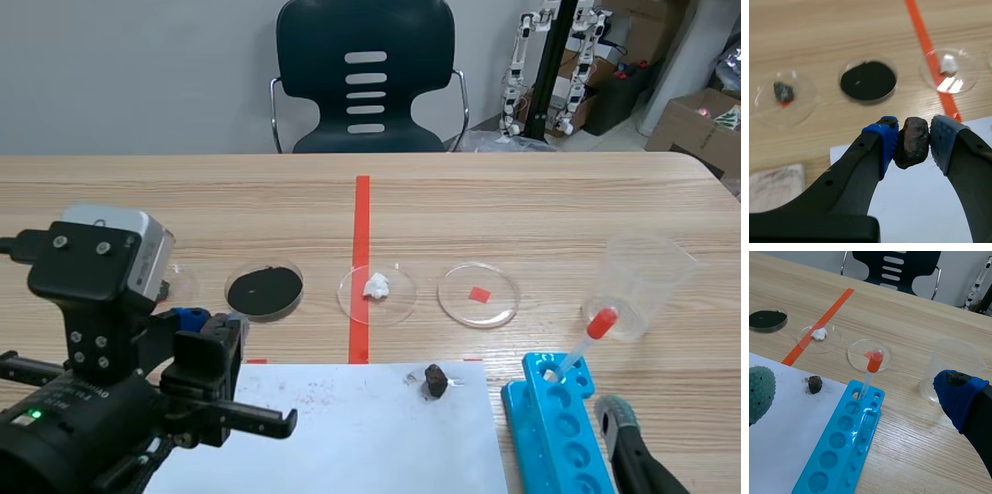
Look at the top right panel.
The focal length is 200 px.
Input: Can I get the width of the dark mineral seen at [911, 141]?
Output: 21 millimetres
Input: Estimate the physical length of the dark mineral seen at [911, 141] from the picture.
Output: 36 millimetres
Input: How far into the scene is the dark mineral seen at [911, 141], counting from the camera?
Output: 135 millimetres
